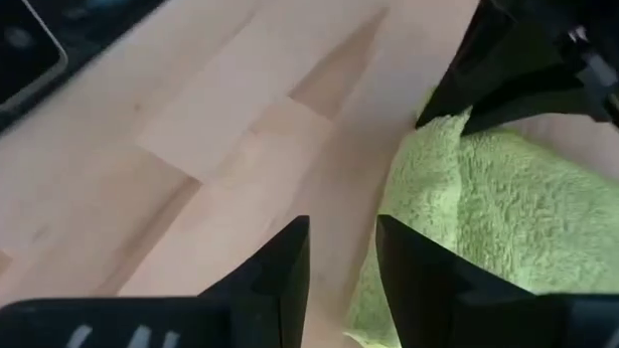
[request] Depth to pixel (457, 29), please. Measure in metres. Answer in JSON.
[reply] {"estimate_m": 0.244}
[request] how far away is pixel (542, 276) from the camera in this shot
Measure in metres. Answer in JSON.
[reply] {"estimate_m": 0.166}
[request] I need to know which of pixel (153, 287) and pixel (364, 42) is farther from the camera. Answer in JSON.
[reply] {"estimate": "pixel (364, 42)"}
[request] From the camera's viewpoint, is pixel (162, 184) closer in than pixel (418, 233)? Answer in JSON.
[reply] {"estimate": false}
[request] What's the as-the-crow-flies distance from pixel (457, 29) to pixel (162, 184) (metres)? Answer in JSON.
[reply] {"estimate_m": 0.232}
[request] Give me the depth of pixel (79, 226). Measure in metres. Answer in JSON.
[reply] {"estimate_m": 0.150}
